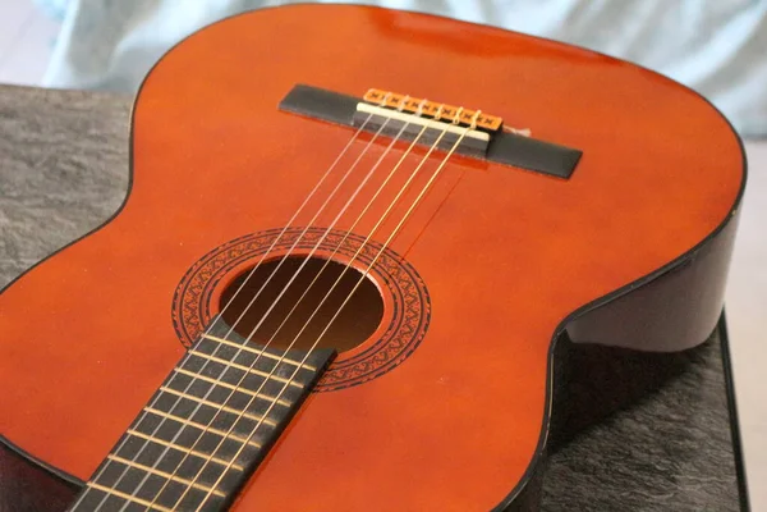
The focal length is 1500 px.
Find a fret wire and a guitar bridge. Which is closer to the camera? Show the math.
Fret wire: at (220, 406), depth: about 70.0 cm
Guitar bridge: at (435, 128), depth: about 86.4 cm
Compare the depths: 70.0 < 86.4
Closer to the camera: fret wire
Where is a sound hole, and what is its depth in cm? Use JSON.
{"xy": [306, 306], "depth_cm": 83.2}
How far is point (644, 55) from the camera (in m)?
1.151
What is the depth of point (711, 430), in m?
0.887
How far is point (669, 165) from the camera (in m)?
0.843
